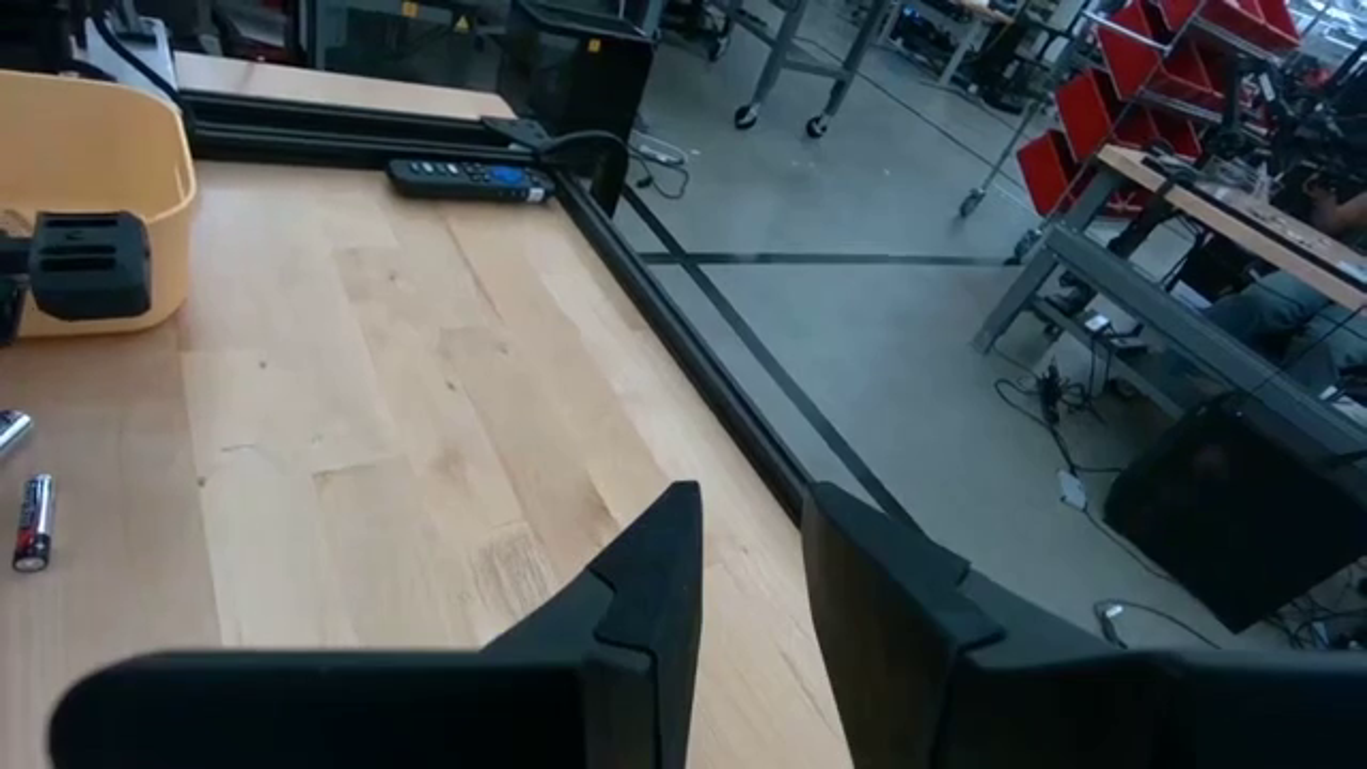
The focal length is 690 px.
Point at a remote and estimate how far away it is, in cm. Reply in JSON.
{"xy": [453, 180], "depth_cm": 56.0}
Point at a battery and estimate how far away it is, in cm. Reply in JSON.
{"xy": [39, 505], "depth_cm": 28.3}
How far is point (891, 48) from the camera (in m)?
6.317
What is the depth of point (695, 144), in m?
3.310
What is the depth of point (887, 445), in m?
2.031
